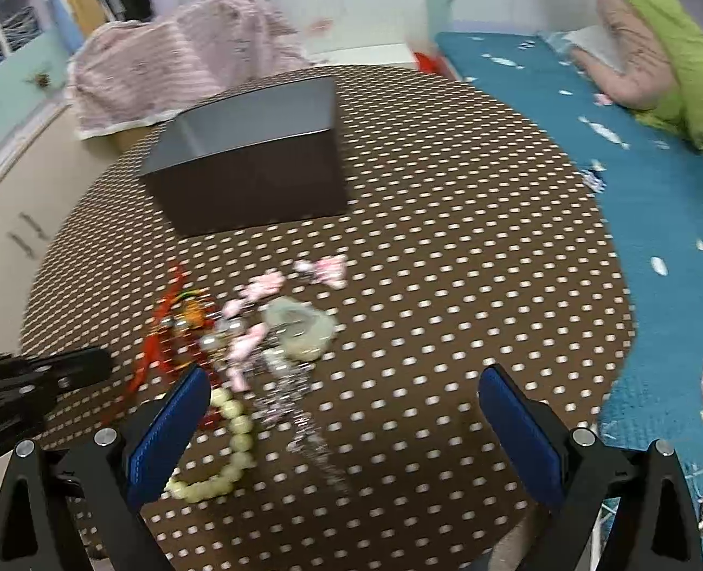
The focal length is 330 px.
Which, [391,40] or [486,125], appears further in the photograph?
[391,40]

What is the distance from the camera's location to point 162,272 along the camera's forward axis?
22.7 centimetres

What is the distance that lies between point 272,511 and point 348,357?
90 mm

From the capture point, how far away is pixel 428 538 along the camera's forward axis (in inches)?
4.59

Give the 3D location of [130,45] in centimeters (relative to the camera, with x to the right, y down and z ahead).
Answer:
(-63.2, -68.2, 61.0)

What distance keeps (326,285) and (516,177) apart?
167mm

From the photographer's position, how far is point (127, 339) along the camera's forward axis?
0.197m

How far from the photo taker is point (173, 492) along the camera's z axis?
13.7cm

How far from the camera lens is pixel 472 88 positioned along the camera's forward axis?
0.315 metres

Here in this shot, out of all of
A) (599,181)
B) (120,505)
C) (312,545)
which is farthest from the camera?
(599,181)

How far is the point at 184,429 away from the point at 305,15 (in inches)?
64.04

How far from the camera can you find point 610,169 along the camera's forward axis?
1.957 ft

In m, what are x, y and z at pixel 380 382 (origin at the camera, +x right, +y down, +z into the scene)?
(0.015, 0.049, 0.163)

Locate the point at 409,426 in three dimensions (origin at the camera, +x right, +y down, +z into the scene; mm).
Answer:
(28, 68, 149)

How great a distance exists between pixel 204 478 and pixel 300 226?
0.173m

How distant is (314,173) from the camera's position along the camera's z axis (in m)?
0.198

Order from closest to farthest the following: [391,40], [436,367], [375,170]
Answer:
1. [436,367]
2. [375,170]
3. [391,40]

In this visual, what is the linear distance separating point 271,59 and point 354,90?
100.1cm

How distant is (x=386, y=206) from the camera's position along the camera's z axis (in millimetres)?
228

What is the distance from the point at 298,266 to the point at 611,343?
0.195 m

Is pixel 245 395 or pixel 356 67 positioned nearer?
pixel 245 395

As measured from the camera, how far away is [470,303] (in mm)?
178

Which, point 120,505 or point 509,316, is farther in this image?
point 509,316
